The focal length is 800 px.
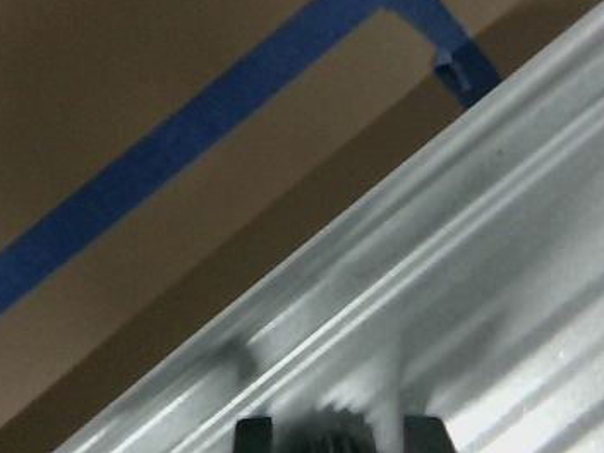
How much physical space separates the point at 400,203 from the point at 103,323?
64 millimetres

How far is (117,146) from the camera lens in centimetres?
15.8

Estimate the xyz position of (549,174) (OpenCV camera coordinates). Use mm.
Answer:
(49, -10, 159)

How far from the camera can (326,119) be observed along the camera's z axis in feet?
0.522

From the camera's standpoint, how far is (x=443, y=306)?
0.529ft

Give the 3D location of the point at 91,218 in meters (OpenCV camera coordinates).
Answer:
(-0.042, -0.002, 0.159)

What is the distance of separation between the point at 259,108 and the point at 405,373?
0.198ft

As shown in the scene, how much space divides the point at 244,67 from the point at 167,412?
71 mm

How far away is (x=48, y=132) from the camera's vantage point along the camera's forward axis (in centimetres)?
15.8

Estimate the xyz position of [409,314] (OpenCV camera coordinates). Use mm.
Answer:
(21, 18, 161)

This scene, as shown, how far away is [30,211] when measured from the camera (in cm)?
15.9

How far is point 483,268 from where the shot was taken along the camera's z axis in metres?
0.161

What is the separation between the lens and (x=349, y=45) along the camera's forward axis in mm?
158

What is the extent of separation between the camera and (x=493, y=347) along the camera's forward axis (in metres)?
0.162

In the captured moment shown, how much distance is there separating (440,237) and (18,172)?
8.5 centimetres

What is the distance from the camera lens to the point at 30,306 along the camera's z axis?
0.527 ft

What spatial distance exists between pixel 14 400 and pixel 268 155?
7.1 centimetres
